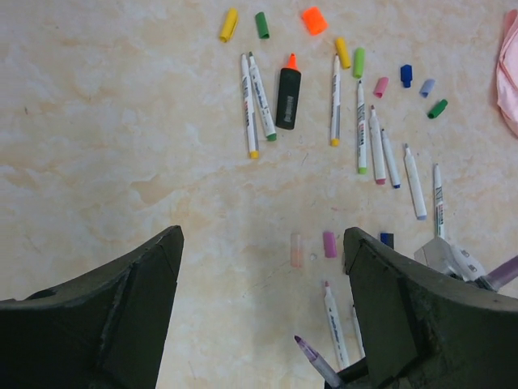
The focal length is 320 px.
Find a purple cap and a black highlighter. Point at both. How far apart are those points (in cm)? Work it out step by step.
Purple cap: at (329, 242), depth: about 38.6 cm
Black highlighter: at (290, 77), depth: about 38.7 cm
Difference in the image plane: about 20.8 cm
Depth difference = 38.7 - 38.6 = 0.1 cm
Distance = sqrt(difference in the image plane^2 + depth difference^2) = sqrt(20.8^2 + 0.1^2) = 20.8 cm
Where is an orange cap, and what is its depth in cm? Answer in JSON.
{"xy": [313, 19], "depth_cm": 42.0}
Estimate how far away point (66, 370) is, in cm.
6.6
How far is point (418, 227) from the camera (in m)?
0.45
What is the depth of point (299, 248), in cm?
37.6
